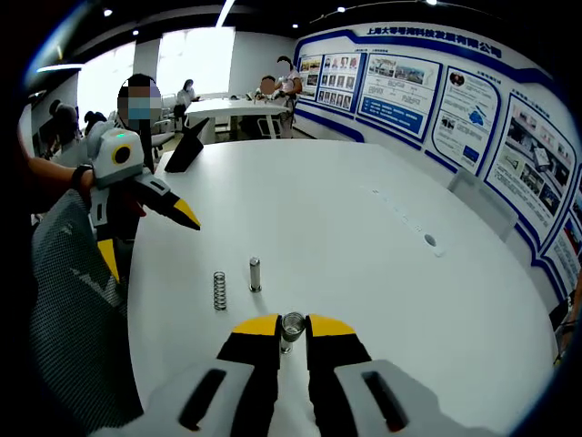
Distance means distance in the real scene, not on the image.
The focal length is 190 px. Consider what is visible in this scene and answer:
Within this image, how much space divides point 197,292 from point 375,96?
2.822 metres

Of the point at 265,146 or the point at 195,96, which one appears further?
the point at 195,96

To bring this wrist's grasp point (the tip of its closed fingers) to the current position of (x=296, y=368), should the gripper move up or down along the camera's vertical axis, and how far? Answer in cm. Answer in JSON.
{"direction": "down", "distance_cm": 9.7}

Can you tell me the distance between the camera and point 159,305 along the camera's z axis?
19.1 centimetres

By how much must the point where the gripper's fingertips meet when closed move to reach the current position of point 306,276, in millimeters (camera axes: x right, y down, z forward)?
(14, 13, 145)

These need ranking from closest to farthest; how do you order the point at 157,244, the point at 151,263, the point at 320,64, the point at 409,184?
the point at 151,263, the point at 157,244, the point at 409,184, the point at 320,64

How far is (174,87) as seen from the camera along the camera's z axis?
2600mm

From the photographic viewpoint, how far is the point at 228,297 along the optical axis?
22.7 centimetres

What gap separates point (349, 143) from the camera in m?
0.912

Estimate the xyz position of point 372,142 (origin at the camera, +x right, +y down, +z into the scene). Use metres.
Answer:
(1.079, -1.136, 2.339)

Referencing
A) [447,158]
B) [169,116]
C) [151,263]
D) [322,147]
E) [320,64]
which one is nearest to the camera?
[151,263]

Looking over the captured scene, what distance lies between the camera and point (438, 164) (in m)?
1.572

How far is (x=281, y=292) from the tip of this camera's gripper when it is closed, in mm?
124

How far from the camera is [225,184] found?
0.435 metres

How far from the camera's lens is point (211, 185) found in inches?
16.76

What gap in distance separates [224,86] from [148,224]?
418.0 centimetres

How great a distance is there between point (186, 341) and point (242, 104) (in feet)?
8.344

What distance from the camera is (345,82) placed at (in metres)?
2.357

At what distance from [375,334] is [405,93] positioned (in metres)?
2.507

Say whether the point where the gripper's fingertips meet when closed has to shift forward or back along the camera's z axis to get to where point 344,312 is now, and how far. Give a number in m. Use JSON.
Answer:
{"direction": "forward", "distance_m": 0.106}

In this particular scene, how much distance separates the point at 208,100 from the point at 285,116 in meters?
1.741

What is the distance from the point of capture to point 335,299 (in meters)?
0.245

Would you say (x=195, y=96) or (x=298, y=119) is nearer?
(x=195, y=96)

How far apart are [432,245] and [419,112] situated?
2.067 meters

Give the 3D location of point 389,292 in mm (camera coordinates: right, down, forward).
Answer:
(149, 107, 261)

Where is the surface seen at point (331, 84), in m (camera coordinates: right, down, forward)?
(0.636, -2.418, 2.627)
